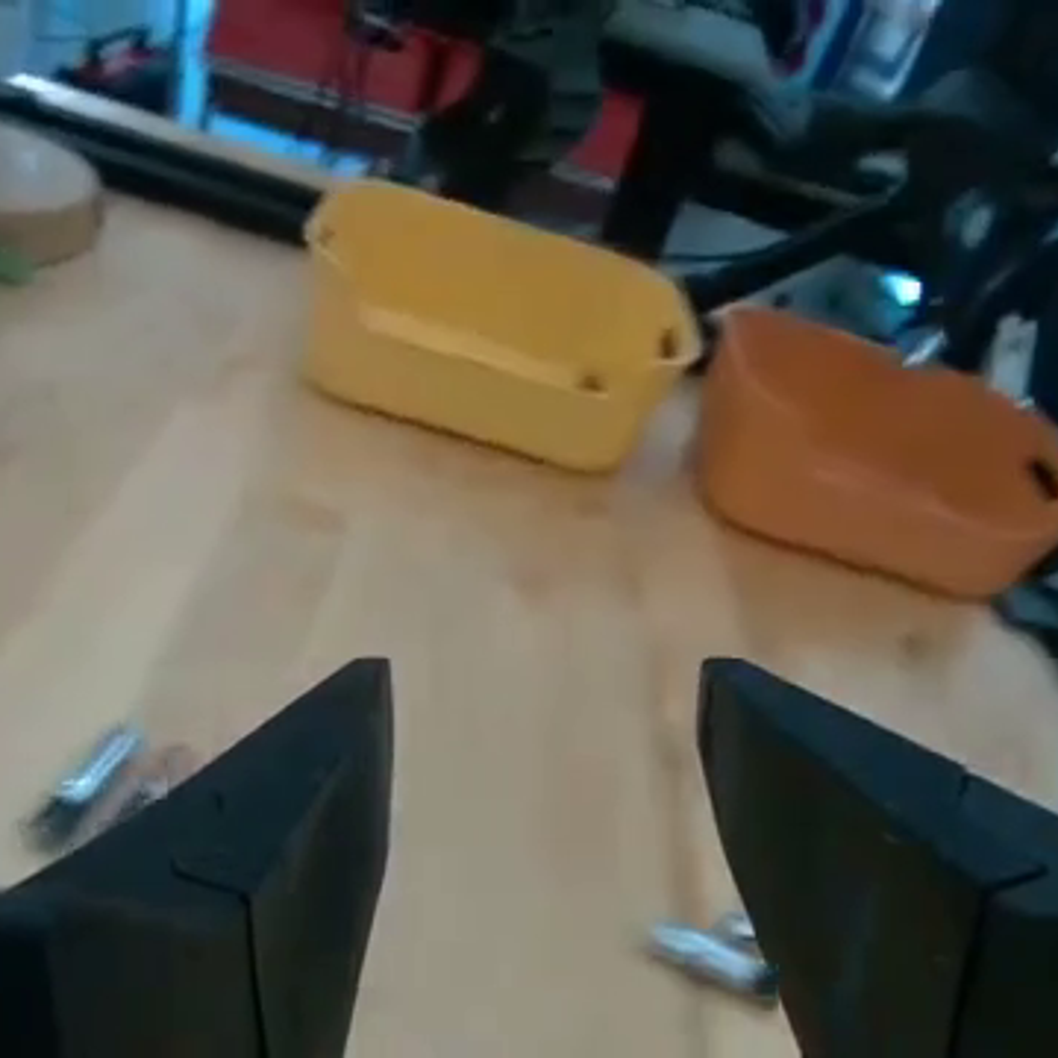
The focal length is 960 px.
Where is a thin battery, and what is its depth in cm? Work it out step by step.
Position in the image: (86, 783)
Edges: (35, 846), (134, 726)
Size in the image = sqrt((134 - 35)**2 + (846 - 726)**2) = 156 px
Physical size ~ 4.4 cm
Depth = focal length * physical size / size in the image = 960 * 4.4 / 156 = 27.1 cm
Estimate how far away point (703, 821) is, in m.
0.346
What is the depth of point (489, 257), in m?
0.572
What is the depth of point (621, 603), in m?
0.435
